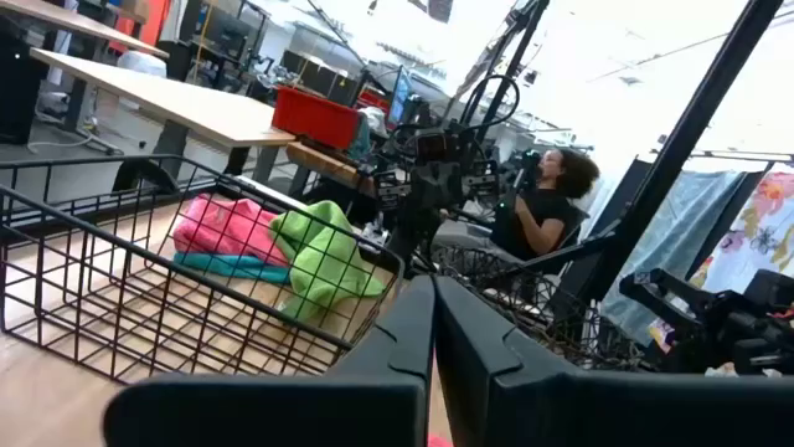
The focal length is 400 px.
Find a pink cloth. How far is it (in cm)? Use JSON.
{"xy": [230, 234], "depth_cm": 53.5}
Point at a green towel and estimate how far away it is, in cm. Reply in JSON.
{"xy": [329, 277], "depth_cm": 48.6}
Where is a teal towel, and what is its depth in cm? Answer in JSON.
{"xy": [236, 266], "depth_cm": 51.6}
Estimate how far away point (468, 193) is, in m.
0.615
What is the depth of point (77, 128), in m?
3.213
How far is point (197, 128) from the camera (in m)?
1.402
